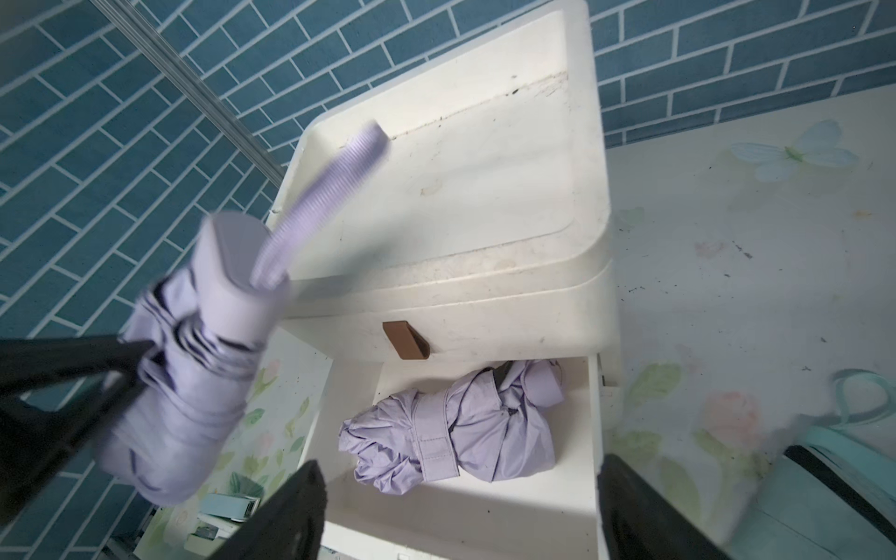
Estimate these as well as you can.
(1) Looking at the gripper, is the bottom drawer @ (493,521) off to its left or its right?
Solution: My answer: right.
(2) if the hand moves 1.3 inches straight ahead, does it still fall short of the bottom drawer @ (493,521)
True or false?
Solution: True
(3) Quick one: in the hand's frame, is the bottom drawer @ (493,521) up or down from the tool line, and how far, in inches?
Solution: It's 6.9 inches down.
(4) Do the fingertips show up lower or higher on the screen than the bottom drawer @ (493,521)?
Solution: The fingertips are higher in the 2D image.
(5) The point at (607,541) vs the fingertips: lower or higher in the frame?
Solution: The point at (607,541) is lower in the frame.
